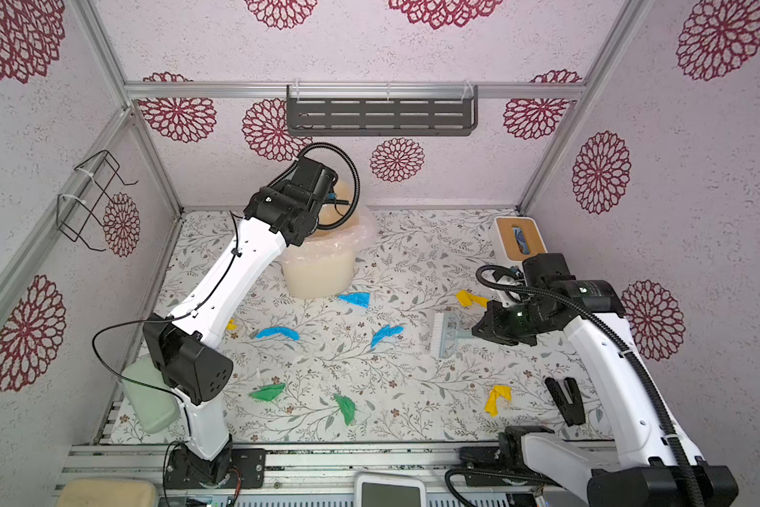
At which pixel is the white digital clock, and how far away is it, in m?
(372, 489), 0.697 m
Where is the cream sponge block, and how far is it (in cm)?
(140, 492), 69.6 cm
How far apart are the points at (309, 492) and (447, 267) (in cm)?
67.6
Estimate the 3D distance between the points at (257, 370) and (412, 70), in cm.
83.8
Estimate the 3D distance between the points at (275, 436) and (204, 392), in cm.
38.7
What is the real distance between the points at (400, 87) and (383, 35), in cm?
13.2
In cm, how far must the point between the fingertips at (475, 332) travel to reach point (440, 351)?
11.0
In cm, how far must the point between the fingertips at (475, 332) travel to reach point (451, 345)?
19.5
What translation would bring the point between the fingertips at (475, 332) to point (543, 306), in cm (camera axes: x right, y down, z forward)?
2.5, -8.8, -20.3
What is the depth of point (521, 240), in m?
1.099
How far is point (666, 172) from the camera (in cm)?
75.3
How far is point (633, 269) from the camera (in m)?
0.839
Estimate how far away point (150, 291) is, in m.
1.083
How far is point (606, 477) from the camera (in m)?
0.428
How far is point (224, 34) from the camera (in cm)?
85.3
